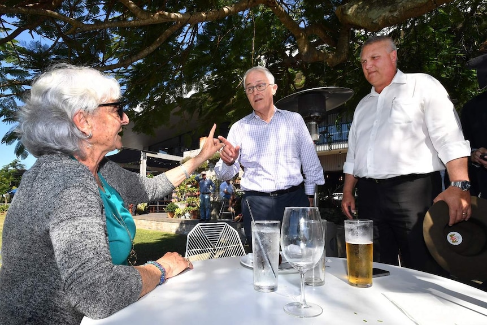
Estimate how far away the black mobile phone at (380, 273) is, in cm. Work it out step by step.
Edges: (372, 273), (389, 272)
True span parallel to the image plane ≈ 6.3 cm
Span in pixels = sqrt((389 - 372)^2 + (273 - 272)^2) = 17 px
Focal length ≈ 310 px
Depth = focal length * true span / span in pixels = 310 * 6.3 / 17 = 114.9 cm
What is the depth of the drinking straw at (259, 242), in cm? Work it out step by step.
Edges: (245, 199), (275, 277)
True span parallel to the image plane ≈ 26.5 cm
Span in pixels = sqrt((275 - 245)^2 + (277 - 199)^2) = 84 px
Depth = focal length * true span / span in pixels = 310 * 26.5 / 84 = 97.8 cm
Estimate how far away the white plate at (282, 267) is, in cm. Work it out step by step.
Edges: (240, 259), (297, 272)
True span parallel to the image plane ≈ 23.6 cm
Span in pixels = sqrt((297 - 240)^2 + (272 - 259)^2) = 58 px
Depth = focal length * true span / span in pixels = 310 * 23.6 / 58 = 126.1 cm
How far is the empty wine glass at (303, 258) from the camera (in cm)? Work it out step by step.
Edges: (302, 207), (302, 317)
True span parallel to the image plane ≈ 29.1 cm
Span in pixels = 317 - 207 = 110 px
Depth = focal length * true span / span in pixels = 310 * 29.1 / 110 = 82.0 cm
